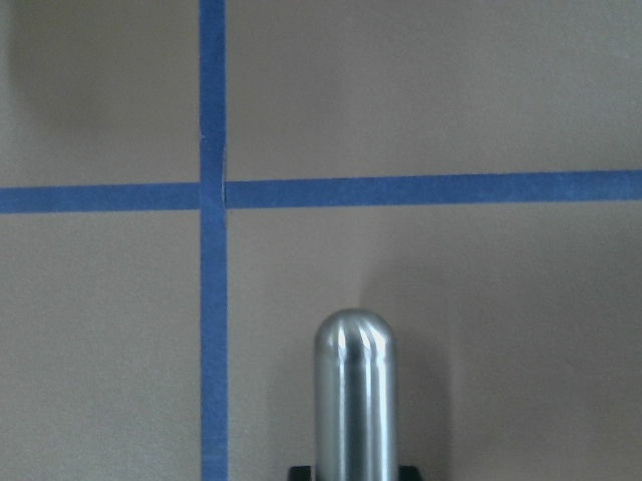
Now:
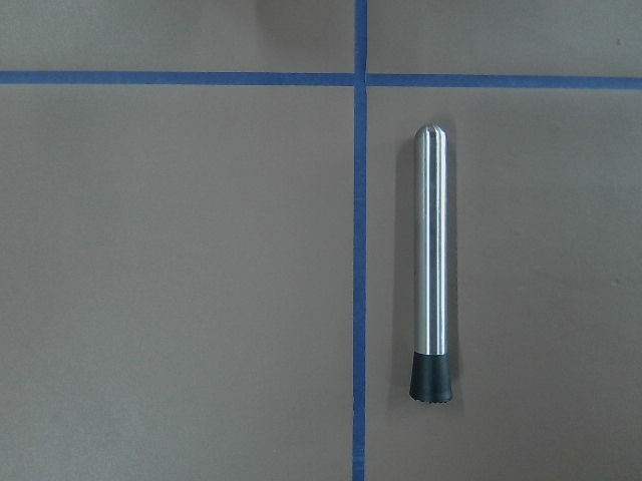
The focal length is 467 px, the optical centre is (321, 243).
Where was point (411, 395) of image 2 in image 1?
out of view
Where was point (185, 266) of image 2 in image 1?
out of view
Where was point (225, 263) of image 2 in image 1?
out of view
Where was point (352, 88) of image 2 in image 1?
[196, 215]
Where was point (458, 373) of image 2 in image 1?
out of view
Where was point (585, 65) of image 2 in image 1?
out of view
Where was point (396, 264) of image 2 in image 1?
out of view
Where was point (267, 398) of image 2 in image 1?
out of view
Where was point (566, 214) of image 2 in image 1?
out of view
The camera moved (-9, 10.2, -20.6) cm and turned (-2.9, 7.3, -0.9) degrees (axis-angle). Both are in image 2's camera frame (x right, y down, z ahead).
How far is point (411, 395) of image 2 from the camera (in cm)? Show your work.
In image 1: out of view, so can't triangulate
Depth by eye ≈ 35.9 cm
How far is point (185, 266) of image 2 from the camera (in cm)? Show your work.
In image 1: out of view, so can't triangulate
Depth by eye ≈ 36.8 cm
